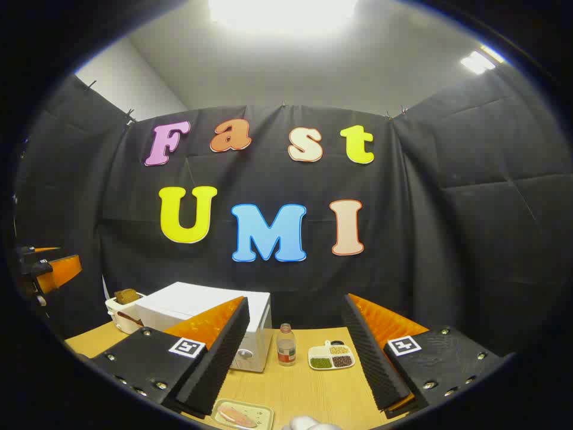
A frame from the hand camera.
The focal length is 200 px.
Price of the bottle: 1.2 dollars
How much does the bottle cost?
The bottle costs 1.2 dollars.
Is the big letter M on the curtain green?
No, the letter M is blue.
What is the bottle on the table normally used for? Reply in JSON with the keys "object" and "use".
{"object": "bottle", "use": "holding liquid"}
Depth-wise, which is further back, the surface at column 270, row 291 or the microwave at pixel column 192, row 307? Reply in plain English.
That would be the surface at column 270, row 291.
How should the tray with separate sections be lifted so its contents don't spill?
Keep it level and lift it slowly with a steady grip.
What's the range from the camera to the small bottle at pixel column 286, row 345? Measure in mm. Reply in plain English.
That's 464 mm.
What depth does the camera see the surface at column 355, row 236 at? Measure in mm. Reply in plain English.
907 mm from the camera.
